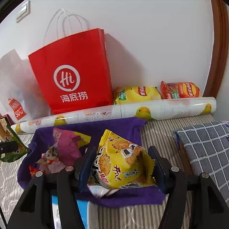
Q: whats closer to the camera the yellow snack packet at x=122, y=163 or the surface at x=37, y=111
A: yellow snack packet at x=122, y=163
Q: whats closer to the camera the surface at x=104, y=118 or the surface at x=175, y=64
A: surface at x=104, y=118
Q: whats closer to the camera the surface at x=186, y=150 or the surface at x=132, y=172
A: surface at x=132, y=172
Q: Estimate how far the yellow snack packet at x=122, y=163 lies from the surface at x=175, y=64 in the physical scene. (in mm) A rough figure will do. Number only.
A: 426
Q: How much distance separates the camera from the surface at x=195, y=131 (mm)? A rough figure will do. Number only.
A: 221
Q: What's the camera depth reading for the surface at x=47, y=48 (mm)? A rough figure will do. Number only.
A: 209
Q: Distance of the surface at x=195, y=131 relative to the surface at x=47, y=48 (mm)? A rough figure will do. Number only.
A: 448
